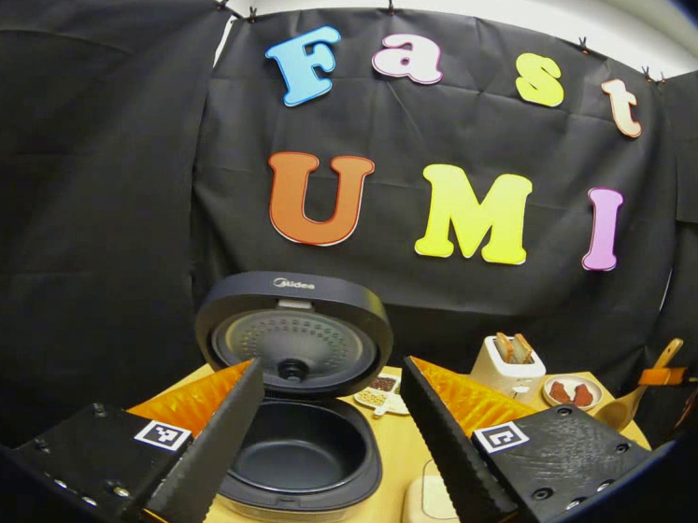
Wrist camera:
* **the plate at <569, 391> distance from viewpoint:** 521 millimeters
* **the rice cooker at <299, 419> distance to camera:** 381 millimeters
* **measured depth of the surface at <167, 88>:** 622 millimeters
* **the surface at <434, 336> distance to camera:** 824 millimeters
